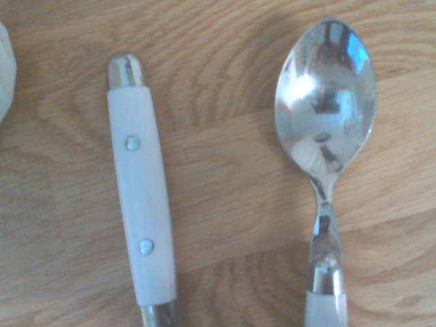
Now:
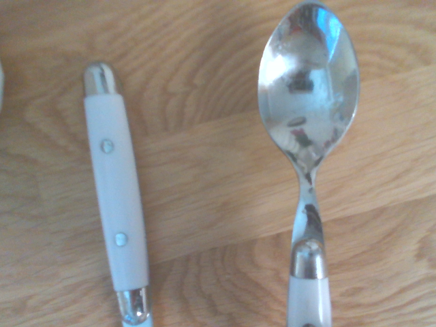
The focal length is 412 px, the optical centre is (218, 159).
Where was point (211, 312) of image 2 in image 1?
out of view
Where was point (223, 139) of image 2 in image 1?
[257, 135]
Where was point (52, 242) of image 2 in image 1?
[66, 250]
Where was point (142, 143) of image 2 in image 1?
[169, 139]
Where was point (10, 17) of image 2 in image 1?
[25, 2]
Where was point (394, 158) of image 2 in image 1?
out of view
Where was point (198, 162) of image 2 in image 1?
[231, 160]
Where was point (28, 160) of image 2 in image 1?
[41, 158]
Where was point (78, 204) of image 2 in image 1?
[97, 206]
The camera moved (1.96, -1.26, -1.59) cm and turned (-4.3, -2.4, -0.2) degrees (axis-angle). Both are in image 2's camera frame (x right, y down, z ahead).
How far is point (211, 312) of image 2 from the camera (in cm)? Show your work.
In image 1: out of view, so can't triangulate
Depth ≈ 17.0 cm
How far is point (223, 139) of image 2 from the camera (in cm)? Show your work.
In image 1: (257, 135)
Lens distortion: small
Corrected for the turn = (257, 135) rotated by (4.3, 2.4, 0.2) degrees = (275, 104)
Shift in x = 275 - 223 = 52 px
Pixels from centre = 275 - 218 = 57 px
Depth = (focal length · move right - pixels from centre · move ahead) / shift = (412 · 1.96 - 57 · (-1.59)) / 52 = (807.52 - (-90.63)) / 52 = 898.15 / 52 = 17.3 cm
